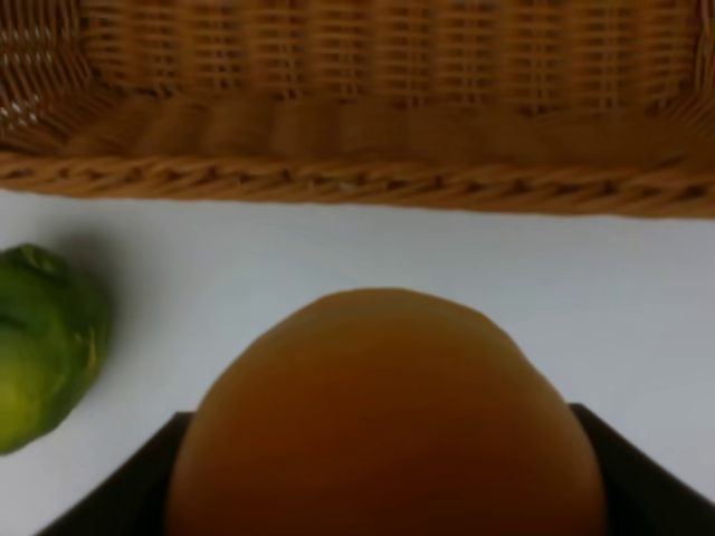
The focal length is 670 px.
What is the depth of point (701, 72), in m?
0.258
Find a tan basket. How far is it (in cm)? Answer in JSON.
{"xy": [358, 124], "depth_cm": 24.7}
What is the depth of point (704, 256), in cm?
27.9
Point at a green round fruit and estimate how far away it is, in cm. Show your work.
Position in the image: (44, 342)
Opposite edges: (56, 255), (56, 426)
Span in the image = 426 - 255 = 171 px
True span ~ 6.3 cm
Depth = focal length * true span / span in the image = 670 * 6.3 / 171 = 24.7 cm
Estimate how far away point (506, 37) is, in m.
0.260
